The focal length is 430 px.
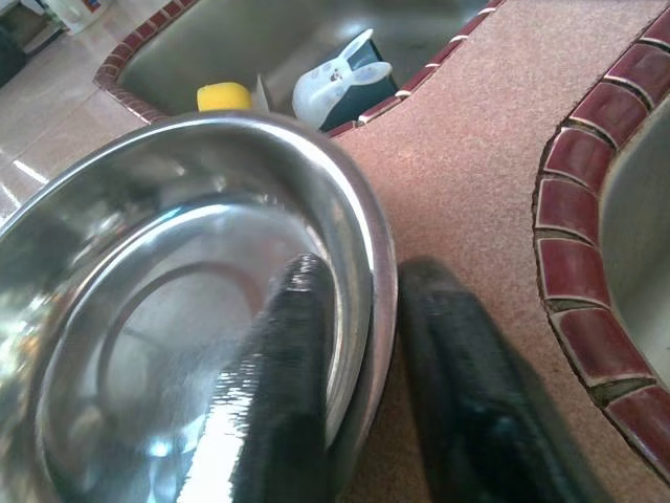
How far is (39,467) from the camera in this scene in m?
0.13

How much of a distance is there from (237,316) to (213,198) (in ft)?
0.17

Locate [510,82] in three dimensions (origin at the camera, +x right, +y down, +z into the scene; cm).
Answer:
(6.1, -5.6, 14.4)

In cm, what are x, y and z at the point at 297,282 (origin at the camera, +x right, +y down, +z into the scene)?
(-0.7, 0.7, 8.6)

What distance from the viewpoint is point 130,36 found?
0.45 m

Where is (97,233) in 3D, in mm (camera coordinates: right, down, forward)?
(-95, -5, 171)

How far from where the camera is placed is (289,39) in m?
0.53

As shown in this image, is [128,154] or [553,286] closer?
[553,286]

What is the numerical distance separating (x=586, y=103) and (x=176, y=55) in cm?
45.4

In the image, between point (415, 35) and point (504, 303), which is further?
point (415, 35)

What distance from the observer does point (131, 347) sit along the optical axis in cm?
15.2

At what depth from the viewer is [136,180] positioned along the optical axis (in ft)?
0.54

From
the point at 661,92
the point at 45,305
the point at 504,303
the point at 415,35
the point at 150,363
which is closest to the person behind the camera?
the point at 504,303

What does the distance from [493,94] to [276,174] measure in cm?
7.9

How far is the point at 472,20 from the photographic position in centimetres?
17.9

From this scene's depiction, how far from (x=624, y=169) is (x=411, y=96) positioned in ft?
0.26

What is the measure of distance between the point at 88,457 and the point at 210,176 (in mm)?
102

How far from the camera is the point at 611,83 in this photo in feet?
0.41

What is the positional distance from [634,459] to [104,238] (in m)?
0.18

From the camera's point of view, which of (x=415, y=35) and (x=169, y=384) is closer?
(x=169, y=384)

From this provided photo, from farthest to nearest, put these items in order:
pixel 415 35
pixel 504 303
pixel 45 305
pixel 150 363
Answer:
1. pixel 415 35
2. pixel 45 305
3. pixel 150 363
4. pixel 504 303

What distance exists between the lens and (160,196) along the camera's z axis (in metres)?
0.17

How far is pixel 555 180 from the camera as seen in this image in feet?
0.37
